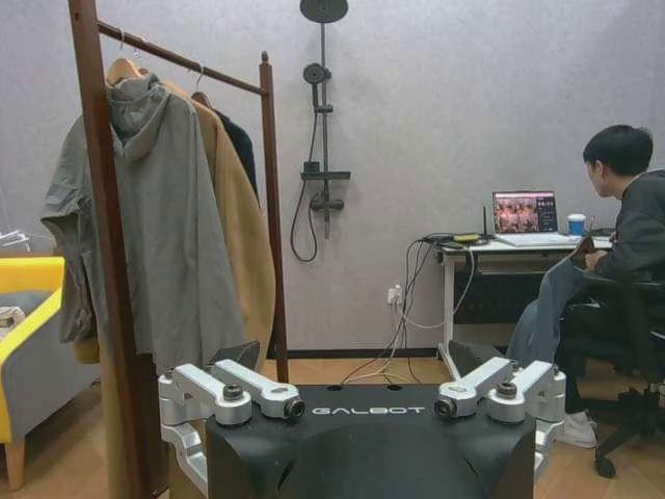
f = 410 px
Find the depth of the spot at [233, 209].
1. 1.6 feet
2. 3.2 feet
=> 2. 3.2 feet
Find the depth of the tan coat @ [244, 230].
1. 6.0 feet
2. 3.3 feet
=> 2. 3.3 feet
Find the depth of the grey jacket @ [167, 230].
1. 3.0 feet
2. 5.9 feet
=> 1. 3.0 feet
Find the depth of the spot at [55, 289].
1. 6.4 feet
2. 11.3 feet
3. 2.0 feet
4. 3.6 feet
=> 1. 6.4 feet
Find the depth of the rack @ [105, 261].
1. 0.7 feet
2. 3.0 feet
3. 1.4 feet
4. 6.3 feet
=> 2. 3.0 feet
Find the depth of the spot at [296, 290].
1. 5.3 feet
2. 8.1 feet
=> 2. 8.1 feet
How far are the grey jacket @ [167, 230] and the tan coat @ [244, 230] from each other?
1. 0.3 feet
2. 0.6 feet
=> 2. 0.6 feet
